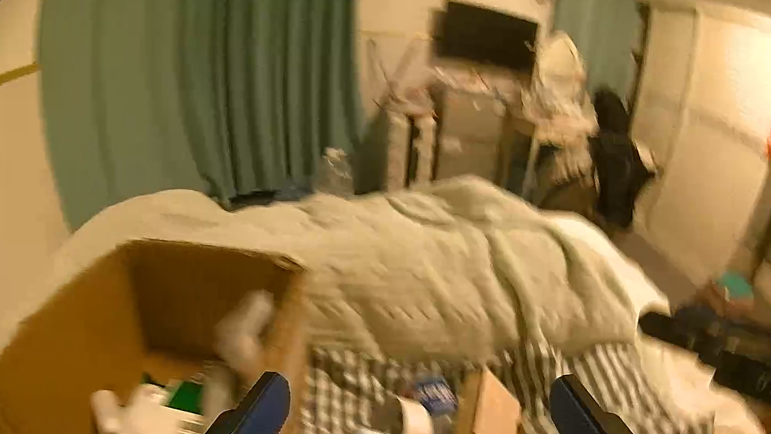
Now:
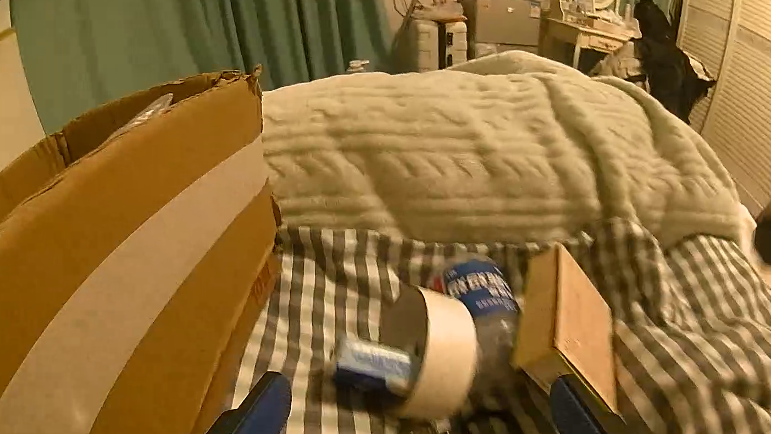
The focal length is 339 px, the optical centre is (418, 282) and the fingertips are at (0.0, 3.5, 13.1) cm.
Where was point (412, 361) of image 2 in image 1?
out of view
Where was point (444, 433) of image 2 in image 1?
out of view
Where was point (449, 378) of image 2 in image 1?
out of view
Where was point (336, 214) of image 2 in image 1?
[340, 340]
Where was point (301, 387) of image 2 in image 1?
out of view
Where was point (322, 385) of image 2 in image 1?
out of view
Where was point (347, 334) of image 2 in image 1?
[347, 420]
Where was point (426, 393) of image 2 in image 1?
out of view
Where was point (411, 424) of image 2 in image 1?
out of view
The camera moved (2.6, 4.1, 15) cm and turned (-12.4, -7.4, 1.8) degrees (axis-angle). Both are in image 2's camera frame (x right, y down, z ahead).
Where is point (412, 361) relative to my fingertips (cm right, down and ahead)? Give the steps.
In image 1: out of view, so can't triangulate
Depth by eye ≈ 19.1 cm
Right of the camera = (x - centre x) · depth / focal length = (412 - 418) · 19.1 / 339 = -0.3 cm
Down from the camera = (y - centre y) · depth / focal length = (361 - 282) · 19.1 / 339 = 4.5 cm
From the fingertips = (right, down, depth) - fingertips = (-0.3, 4.5, 19.1) - (0.0, 3.5, 13.1) = (-0.3, 1.0, 6.0) cm
Between the fingers? no
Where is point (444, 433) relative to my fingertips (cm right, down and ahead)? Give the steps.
In image 1: out of view, so can't triangulate
Depth by eye ≈ 19.7 cm
Right of the camera ≈ 1.6 cm
Down from the camera ≈ 9.4 cm
From the fingertips = (right, down, depth) - fingertips = (1.6, 9.4, 19.7) - (0.0, 3.5, 13.1) = (1.6, 5.9, 6.6) cm
Between the fingers? no
